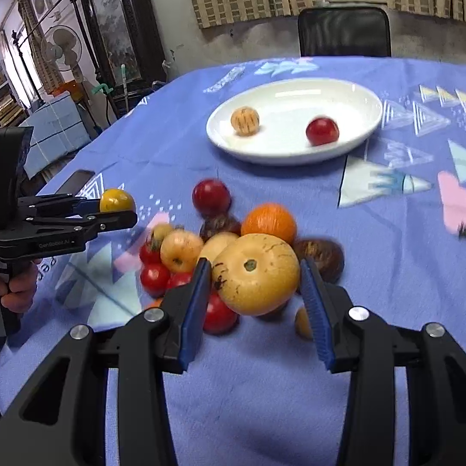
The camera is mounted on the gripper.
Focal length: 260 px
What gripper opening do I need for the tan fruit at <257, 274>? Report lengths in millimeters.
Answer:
42mm.
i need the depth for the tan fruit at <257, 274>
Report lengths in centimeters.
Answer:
11.7cm.
